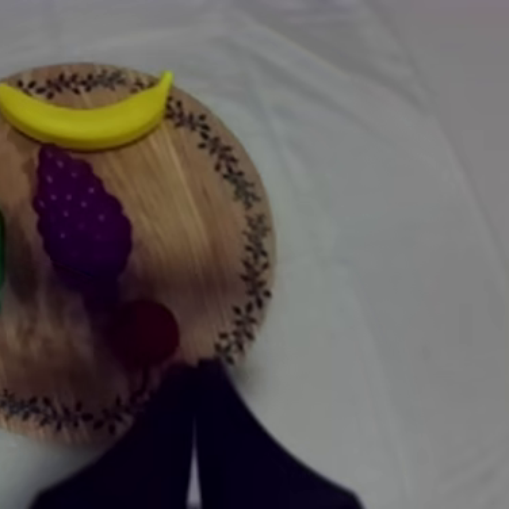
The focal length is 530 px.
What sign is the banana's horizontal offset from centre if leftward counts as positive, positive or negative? Positive
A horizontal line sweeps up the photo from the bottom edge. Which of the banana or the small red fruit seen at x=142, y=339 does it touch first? The small red fruit
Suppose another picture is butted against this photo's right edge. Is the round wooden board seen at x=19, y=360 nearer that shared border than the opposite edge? No
